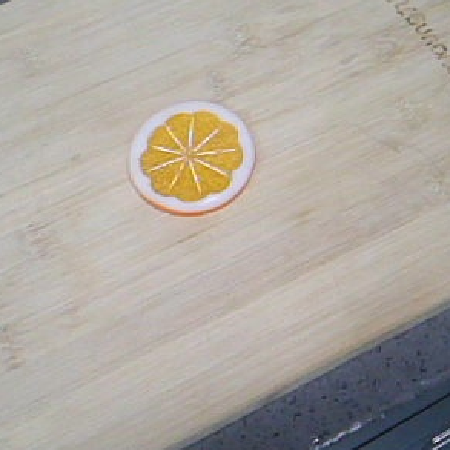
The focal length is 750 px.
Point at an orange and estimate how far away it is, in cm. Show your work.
Position in the image: (192, 155)
Edge pixels: (131, 158), (254, 158)
Size in pixels = 254 − 131 = 123 px
True size ≈ 5.5 cm
Distance = focal length × true size ÷ size in pixels = 750 × 5.5 ÷ 123 = 33.5 cm
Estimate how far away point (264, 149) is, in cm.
34.1
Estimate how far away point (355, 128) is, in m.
0.343
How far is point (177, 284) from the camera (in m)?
0.310
